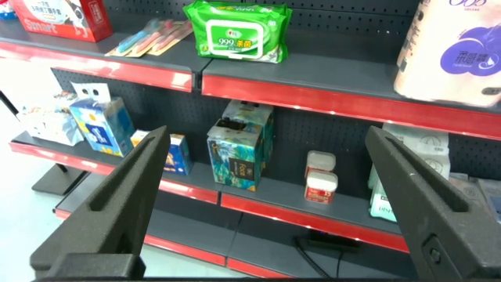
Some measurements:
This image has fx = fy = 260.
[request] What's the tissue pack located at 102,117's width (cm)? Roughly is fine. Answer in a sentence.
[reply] The physical width of the tissue pack located at 102,117 comes out to 15 centimetres.
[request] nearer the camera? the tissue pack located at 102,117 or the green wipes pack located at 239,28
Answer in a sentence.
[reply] Checking the tissue pack located at 102,117 against the green wipes pack located at 239,28, the one with less depth is the green wipes pack.
